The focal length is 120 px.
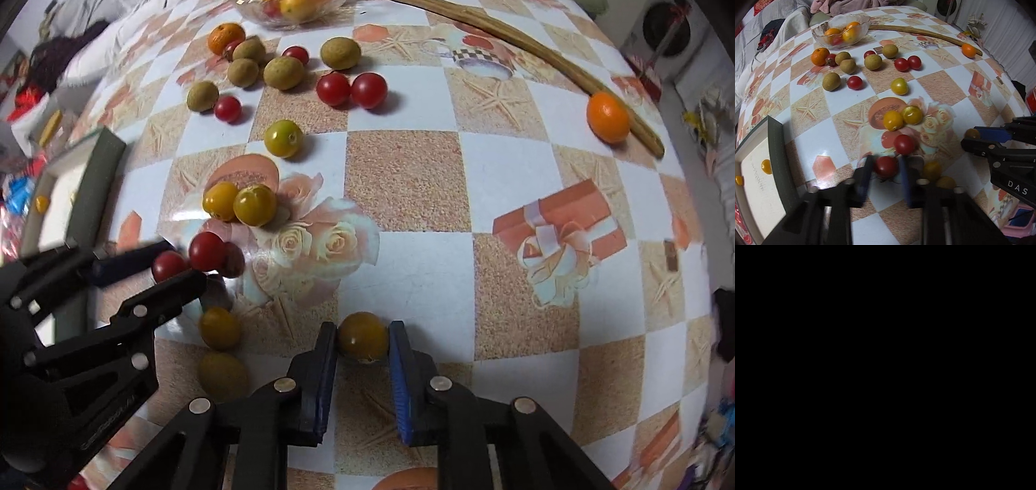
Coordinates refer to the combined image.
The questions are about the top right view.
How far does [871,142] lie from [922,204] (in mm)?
87

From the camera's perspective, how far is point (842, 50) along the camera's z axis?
20.2 cm

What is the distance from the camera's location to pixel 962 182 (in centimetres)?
11.4

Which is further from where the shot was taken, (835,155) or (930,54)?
(930,54)

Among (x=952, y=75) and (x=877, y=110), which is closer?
(x=877, y=110)

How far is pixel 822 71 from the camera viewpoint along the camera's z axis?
179 mm

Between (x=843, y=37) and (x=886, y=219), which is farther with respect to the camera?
(x=843, y=37)

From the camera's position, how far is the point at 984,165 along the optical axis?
121mm

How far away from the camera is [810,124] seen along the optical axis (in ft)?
0.46

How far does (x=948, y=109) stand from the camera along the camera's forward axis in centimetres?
15.2

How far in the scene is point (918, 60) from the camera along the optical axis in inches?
6.48

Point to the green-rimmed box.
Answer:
(775, 150)

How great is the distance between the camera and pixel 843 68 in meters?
0.16

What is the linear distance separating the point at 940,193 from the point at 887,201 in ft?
0.22

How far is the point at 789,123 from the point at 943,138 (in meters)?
0.22

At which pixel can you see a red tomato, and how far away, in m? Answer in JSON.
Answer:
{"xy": [886, 166], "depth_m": 0.107}

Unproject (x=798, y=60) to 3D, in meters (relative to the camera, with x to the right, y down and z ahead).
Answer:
(-0.203, -0.148, 0.201)

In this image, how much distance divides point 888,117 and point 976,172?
14.0cm

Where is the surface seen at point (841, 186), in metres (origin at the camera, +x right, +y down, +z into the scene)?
(-0.031, 0.044, 0.070)
